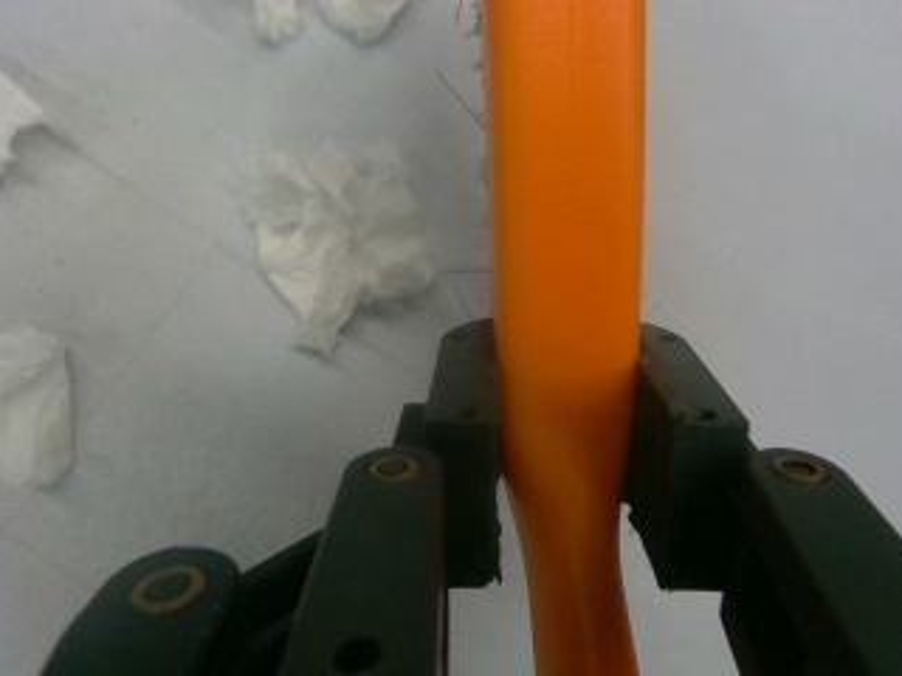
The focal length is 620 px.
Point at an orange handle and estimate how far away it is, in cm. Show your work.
Pixel: (565, 283)
Opposite edges: (494, 338), (638, 338)
Span in pixels = 638 - 494 = 144 px
Physical span ≈ 2.1 cm
Distance = focal length * physical span / span in pixels = 620 * 2.1 / 144 = 9.0 cm
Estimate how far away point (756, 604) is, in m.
0.069
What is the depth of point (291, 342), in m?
0.170
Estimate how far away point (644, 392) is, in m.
0.088
